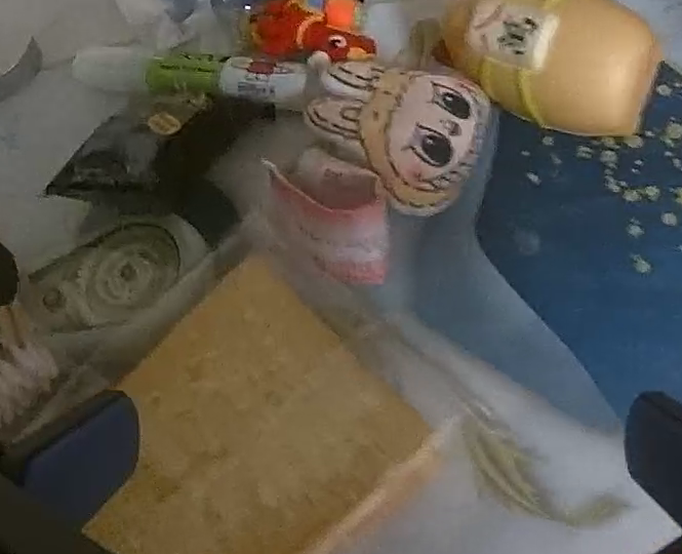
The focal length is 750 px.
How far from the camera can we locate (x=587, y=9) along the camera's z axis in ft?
0.698

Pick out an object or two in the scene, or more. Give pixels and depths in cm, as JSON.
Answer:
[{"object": "flat rough board", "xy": [256, 433], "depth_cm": 19.0}]

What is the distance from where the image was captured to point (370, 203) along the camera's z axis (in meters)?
0.218

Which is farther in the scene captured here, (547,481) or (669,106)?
(669,106)

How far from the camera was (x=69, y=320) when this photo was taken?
23.9 cm

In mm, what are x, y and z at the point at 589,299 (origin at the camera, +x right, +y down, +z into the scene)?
(72, 7, 217)

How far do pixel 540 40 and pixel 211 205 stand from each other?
11.6 centimetres

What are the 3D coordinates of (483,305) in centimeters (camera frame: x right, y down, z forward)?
(4.1, 0.8, 22.2)

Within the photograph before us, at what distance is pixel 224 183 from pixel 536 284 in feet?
0.347

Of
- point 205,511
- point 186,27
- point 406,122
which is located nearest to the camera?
point 205,511

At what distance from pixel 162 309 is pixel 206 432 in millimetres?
52

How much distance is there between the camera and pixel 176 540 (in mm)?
180

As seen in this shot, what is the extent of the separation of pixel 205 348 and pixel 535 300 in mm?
95

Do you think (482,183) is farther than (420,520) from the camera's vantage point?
Yes

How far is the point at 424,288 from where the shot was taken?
22.8 centimetres

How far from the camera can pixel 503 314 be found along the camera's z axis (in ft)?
0.720

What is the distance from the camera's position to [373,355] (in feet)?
0.723

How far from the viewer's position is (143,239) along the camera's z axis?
0.245 metres
